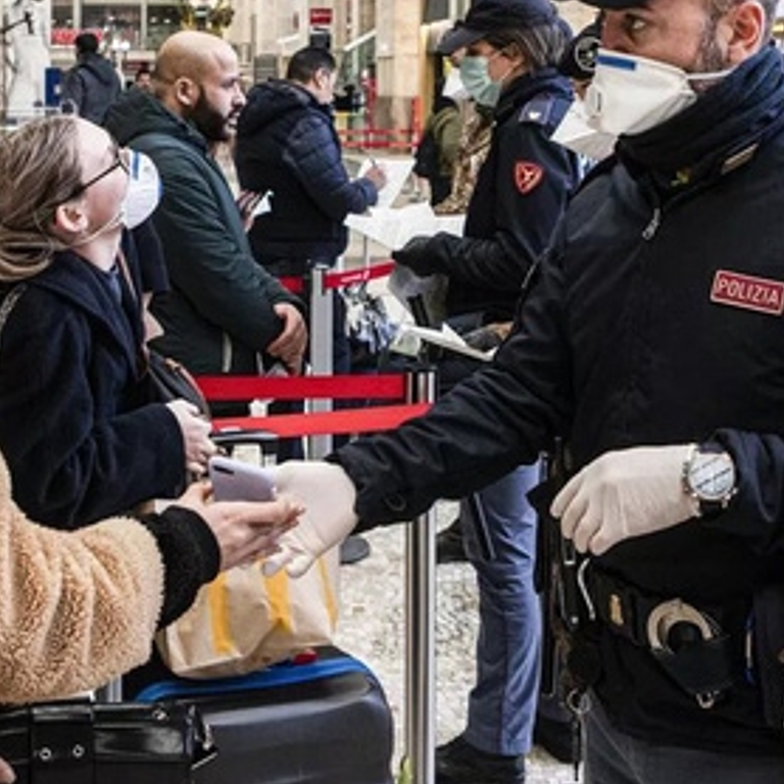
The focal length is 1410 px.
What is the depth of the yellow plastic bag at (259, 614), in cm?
252.5
